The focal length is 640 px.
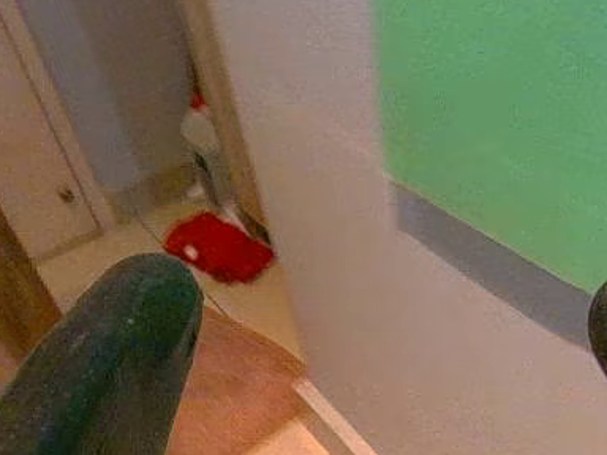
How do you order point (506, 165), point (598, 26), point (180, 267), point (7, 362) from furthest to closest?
point (7, 362), point (506, 165), point (598, 26), point (180, 267)

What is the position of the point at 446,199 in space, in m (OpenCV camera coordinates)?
(0.090, -0.017, 0.397)

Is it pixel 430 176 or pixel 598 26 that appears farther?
pixel 430 176

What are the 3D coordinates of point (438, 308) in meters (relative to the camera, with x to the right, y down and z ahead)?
(0.106, 0.064, 0.493)

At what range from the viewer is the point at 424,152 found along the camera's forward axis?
39.5cm

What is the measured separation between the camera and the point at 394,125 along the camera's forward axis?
0.414 m

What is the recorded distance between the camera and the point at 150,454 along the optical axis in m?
0.084

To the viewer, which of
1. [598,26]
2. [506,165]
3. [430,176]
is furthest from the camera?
[430,176]

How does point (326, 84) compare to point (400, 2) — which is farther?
point (326, 84)

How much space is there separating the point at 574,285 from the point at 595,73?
4.56 inches

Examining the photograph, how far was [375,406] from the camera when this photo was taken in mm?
744

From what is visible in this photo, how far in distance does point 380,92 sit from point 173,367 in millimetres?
366

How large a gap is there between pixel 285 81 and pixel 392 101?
6.94 inches

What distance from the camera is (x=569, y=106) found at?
281 mm

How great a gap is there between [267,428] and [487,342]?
1.874ft

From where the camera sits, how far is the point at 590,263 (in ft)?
1.011

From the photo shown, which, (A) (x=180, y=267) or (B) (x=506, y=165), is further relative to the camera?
(B) (x=506, y=165)

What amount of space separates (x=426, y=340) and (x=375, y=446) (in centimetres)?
31.8

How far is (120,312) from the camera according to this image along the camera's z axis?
0.263 ft

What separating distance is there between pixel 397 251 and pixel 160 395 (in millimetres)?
438

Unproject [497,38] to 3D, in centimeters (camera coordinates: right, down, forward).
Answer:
(9.3, -9.1, 30.1)

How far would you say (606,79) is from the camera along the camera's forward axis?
259 mm

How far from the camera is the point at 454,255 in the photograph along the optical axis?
1.436ft
